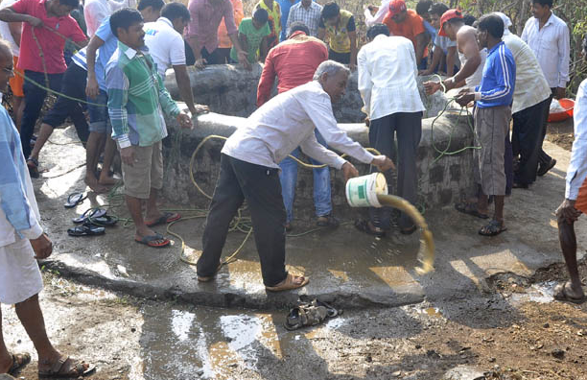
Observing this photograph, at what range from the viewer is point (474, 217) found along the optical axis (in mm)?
5859

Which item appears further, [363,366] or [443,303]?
[443,303]

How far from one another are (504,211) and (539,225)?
434 millimetres

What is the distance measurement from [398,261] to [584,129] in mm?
1859

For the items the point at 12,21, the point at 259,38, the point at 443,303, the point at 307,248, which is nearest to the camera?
the point at 443,303

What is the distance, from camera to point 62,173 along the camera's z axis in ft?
23.0

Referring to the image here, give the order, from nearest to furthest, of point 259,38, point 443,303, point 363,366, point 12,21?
point 363,366, point 443,303, point 12,21, point 259,38

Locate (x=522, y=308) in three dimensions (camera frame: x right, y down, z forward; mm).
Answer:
(1585, 820, 4417)

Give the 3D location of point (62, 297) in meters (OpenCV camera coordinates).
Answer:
(-1.64, 0.77, 4.72)

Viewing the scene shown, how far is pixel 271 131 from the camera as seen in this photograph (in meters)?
4.48

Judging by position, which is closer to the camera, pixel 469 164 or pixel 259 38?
pixel 469 164

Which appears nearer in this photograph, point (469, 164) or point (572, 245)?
point (572, 245)

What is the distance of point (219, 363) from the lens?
391 centimetres

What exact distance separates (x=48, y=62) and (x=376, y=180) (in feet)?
12.9

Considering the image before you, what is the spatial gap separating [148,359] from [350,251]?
6.38 feet

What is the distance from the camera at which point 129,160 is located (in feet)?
16.8

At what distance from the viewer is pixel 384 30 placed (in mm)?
6121

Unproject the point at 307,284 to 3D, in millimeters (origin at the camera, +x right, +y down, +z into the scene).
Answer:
(102, 687, 4718)

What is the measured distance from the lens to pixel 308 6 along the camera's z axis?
8.76 m

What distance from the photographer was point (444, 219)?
5819mm

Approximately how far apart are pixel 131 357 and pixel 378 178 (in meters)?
1.94

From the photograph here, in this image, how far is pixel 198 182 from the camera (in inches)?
235

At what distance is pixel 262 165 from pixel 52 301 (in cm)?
177
